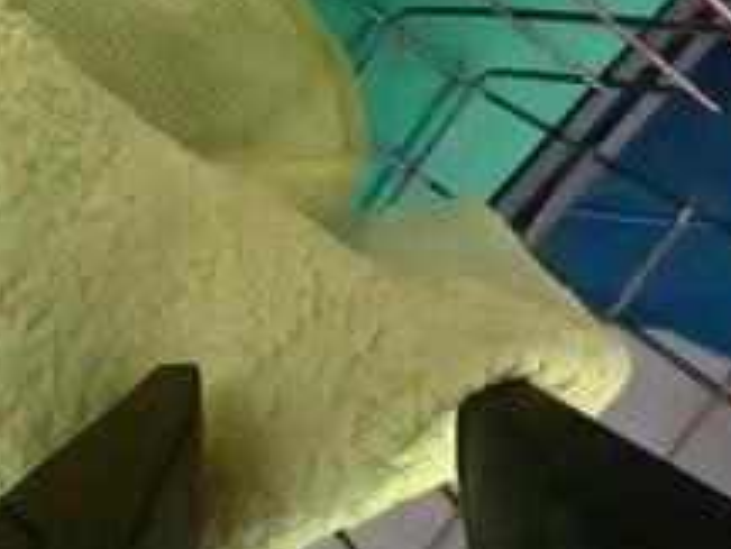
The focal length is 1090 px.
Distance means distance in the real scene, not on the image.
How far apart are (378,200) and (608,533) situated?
0.688 feet

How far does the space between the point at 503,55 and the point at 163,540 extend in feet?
0.73

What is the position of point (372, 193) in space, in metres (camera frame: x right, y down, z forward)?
(0.001, -0.021, 0.277)

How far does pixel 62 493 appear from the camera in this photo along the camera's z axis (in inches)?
2.87

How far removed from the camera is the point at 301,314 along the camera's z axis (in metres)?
0.11

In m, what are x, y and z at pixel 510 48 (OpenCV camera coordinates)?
(0.035, -0.057, 0.281)

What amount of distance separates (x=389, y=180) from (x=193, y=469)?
0.637ft

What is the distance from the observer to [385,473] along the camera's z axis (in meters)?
0.10

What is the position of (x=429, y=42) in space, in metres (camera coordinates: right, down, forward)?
(0.015, -0.057, 0.269)

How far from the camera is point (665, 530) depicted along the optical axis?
73mm

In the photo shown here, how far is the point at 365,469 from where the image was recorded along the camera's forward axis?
103 millimetres

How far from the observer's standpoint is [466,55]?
27.6 cm

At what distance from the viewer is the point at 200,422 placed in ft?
0.31

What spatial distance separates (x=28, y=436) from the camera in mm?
114

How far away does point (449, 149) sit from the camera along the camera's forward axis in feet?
0.94
